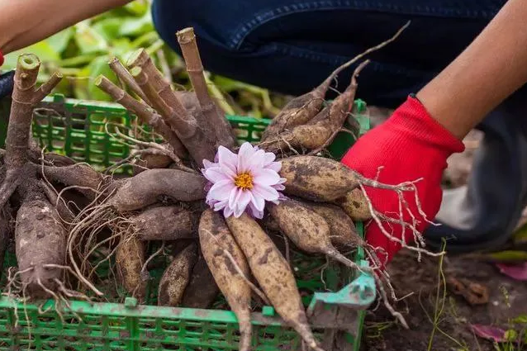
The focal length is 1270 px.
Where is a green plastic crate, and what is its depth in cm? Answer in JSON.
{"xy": [121, 322], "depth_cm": 102.8}
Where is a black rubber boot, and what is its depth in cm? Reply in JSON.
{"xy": [512, 168], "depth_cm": 126.5}
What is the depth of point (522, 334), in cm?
117.3
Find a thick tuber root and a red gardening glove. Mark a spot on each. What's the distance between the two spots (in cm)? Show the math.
Thick tuber root: at (233, 295), depth ≈ 99.6 cm
Red gardening glove: at (401, 163), depth ≈ 108.9 cm
Gap across the image ≈ 17.9 cm
Depth gap = 108.9 − 99.6 = 9.3 cm
Straight-line distance = √(gap across the image² + depth gap²) = √(17.9² + 9.3²) = 20.2 cm
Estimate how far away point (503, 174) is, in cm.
127.2
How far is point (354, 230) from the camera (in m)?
1.060
